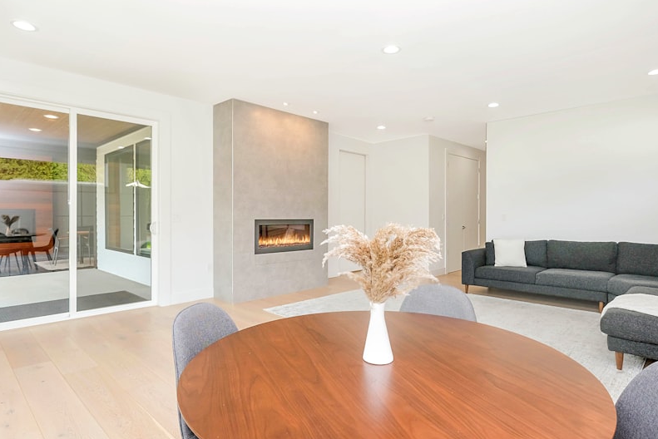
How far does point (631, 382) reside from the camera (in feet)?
3.26

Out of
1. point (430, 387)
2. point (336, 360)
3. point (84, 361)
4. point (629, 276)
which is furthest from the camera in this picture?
point (629, 276)

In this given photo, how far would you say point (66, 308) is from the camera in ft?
13.2

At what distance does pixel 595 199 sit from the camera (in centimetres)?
499

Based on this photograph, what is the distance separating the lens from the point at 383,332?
1.17 metres

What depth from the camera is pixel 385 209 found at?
23.8 ft

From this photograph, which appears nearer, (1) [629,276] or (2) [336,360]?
(2) [336,360]

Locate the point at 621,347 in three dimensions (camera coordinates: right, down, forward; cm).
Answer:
(207, 90, 267)

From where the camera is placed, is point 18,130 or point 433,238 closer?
point 433,238

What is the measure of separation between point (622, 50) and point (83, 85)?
516 centimetres

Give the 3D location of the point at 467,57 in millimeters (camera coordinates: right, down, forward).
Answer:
(1257, -1460, 3465)

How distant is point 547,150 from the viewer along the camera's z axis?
17.6 feet

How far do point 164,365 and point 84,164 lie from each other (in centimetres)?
255

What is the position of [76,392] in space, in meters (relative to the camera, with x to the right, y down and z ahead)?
(-1.59, 1.09, 2.40)

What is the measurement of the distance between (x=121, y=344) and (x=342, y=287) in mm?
3199

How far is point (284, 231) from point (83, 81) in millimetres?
2856

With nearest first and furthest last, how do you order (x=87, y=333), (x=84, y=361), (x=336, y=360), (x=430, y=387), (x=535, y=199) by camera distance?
1. (x=430, y=387)
2. (x=336, y=360)
3. (x=84, y=361)
4. (x=87, y=333)
5. (x=535, y=199)

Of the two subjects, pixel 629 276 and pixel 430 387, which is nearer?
pixel 430 387

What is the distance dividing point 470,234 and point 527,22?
17.9 feet

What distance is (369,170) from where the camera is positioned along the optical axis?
7456mm

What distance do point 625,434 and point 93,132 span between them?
16.1 ft

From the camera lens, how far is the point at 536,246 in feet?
17.0

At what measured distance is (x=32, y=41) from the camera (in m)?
3.23
